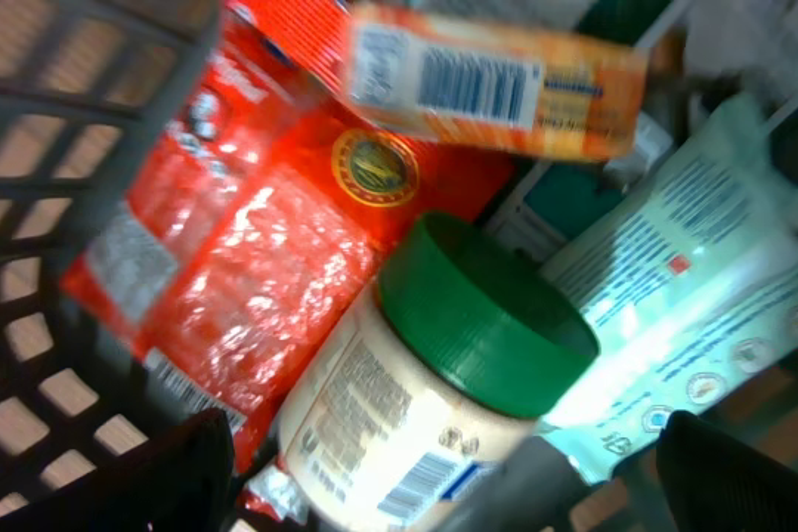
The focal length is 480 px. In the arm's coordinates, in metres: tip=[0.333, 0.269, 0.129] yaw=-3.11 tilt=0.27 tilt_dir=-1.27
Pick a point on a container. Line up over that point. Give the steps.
Container: at (458, 348)
Where the gripper would land: (444, 385)
Error right in the image ≈ 0.003 m
Error up in the image ≈ 0.010 m
Image right, in the arm's axes = (cos(yaw), sin(yaw)) = (cos(-3.11), sin(-3.11)) = (-1.000, -0.032)
Image up, in the arm's axes = (-sin(yaw), cos(yaw)) = (0.032, -1.000)
Move = error right × image right + error up × image up = 0.003 × (-1.000, -0.032) + 0.010 × (0.032, -1.000) = (-0.003, -0.010) m
Goal = tip + move = (0.333, 0.269) + (-0.003, -0.010) = (0.330, 0.259) m
Distance to move = √((-0.003)² + (-0.010)²) = 0.010 m
Lined up already (within 0.02 m)? 0.010 < 0.02, so yes
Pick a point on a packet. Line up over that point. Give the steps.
Packet: at (455, 82)
Where the gripper would land: (444, 385)
Error right in the image ≈ 0.001 m
Error up in the image ≈ 0.073 m
Image right, in the arm's axes = (cos(yaw), sin(yaw)) = (cos(-3.11), sin(-3.11)) = (-1.000, -0.032)
Image up, in the arm's axes = (-sin(yaw), cos(yaw)) = (0.032, -1.000)
Move = error right × image right + error up × image up = 0.001 × (-1.000, -0.032) + 0.073 × (0.032, -1.000) = (0.001, -0.073) m
Goal = tip + move = (0.333, 0.269) + (0.001, -0.073) = (0.334, 0.196) m
Distance to move = √(0.001² + (-0.073)²) = 0.073 m
Lined up already (within 0.02 m)? 0.073 ≥ 0.02, so no
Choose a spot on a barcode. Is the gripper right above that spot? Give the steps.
Barcode: at (410, 500)
Where the gripper would land: (444, 385)
Error right in the image ≈ -0.009 m
Error up in the image ≈ -0.036 m
Image right, in the arm's axes = (cos(yaw), sin(yaw)) = (cos(-3.11), sin(-3.11)) = (-1.000, -0.032)
Image up, in the arm's axes = (-sin(yaw), cos(yaw)) = (0.032, -1.000)
Move = error right × image right + error up × image up = -0.009 × (-1.000, -0.032) + (-0.036) × (0.032, -1.000) = (0.008, 0.036) m
Goal = tip + move = (0.333, 0.269) + (0.008, 0.036) = (0.341, 0.305) m
Distance to move = √(0.008² + 0.036²) = 0.037 m
Lined up (within 0.02 m)? 0.037 ≥ 0.02, so no
